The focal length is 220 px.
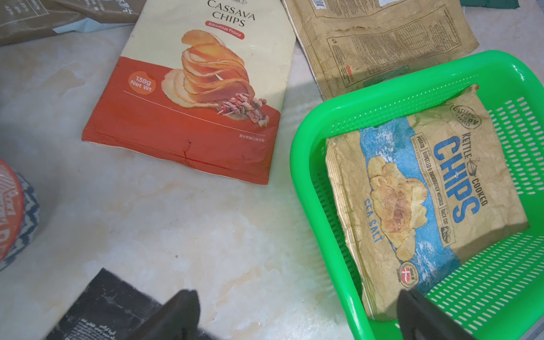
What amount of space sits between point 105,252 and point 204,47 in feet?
0.786

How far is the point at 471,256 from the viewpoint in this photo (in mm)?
266

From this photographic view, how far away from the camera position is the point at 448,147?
265 mm

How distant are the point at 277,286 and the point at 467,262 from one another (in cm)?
25.7

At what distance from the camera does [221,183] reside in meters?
0.262

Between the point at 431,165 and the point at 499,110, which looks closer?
the point at 431,165

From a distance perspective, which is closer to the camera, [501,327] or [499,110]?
[501,327]

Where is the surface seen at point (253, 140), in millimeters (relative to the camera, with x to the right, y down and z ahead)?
(-21, -34, 269)

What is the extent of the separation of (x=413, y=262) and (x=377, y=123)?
165mm

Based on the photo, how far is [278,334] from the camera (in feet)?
0.773

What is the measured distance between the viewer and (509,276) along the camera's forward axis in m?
0.223

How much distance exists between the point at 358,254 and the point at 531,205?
29.5 cm

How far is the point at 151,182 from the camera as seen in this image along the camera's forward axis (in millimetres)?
253

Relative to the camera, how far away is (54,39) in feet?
0.899

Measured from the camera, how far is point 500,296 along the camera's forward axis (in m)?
0.206

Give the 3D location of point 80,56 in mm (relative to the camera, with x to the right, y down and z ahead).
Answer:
(-221, -124, 274)

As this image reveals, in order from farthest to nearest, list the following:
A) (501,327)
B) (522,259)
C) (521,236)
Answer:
(521,236)
(522,259)
(501,327)

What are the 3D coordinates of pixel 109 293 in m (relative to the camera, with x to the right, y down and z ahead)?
(-0.158, 0.113, 0.224)

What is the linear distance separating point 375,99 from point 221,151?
0.178 m

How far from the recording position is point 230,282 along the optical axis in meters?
0.241

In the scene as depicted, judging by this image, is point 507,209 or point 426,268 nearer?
point 426,268

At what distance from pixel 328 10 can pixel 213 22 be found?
6.58 inches

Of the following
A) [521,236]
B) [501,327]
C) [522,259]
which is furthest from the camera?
[521,236]
